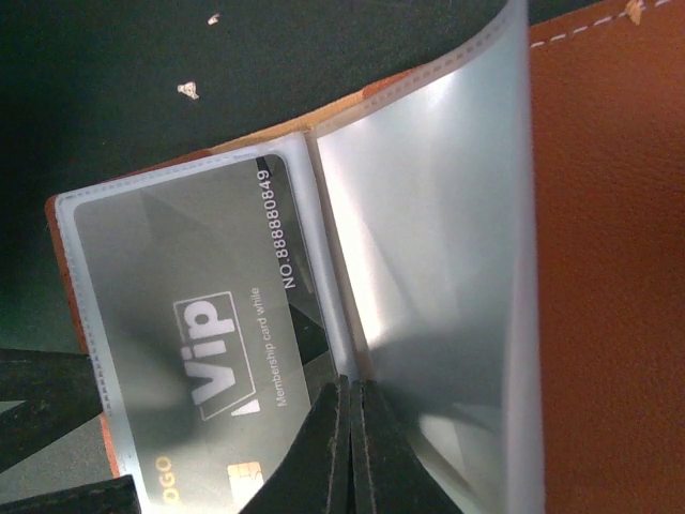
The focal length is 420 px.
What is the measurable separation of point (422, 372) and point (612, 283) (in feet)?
0.131

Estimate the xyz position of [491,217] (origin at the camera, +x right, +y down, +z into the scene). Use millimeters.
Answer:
(28, -7, 77)

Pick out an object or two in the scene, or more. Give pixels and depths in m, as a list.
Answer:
- grey card (193, 321): 0.100 m

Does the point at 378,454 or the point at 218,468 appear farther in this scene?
the point at 218,468

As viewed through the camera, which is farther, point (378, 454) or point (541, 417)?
point (541, 417)

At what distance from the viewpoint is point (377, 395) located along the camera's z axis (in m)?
0.082

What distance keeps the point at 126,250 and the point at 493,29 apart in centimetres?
9.3

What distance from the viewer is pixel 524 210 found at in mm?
77

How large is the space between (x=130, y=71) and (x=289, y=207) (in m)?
0.065

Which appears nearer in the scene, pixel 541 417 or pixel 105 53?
pixel 541 417

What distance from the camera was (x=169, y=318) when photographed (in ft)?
0.329

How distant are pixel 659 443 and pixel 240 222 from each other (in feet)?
0.311

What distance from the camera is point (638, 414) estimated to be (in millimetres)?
79

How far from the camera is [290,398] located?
9.9 cm

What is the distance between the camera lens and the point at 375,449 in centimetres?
6.4

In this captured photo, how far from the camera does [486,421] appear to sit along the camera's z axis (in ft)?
0.273

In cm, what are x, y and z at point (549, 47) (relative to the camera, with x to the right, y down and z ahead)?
(3.9, -3.9, 7.7)

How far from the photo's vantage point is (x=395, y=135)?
8.0 cm
